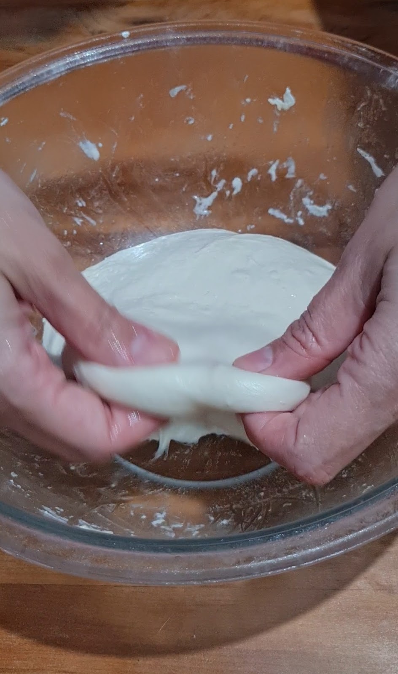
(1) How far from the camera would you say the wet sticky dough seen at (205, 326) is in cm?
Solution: 39.9 centimeters
